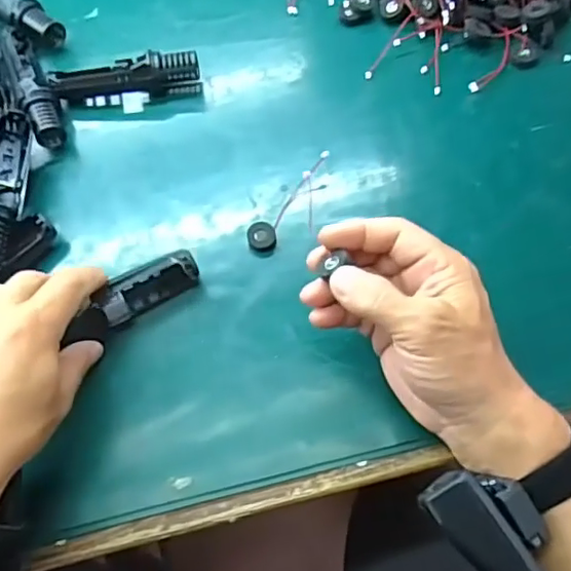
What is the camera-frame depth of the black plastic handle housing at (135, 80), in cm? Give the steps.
Edges: (58, 99), (200, 68)
Actual size across the line of sight ≈ 11.7 cm
Apparent size = √((200 - 58)² + (99 - 68)²) = 145 px
Focal length ≈ 590 px
Depth = focal length × actual size / apparent size = 590 × 11.7 / 145 = 47.6 cm
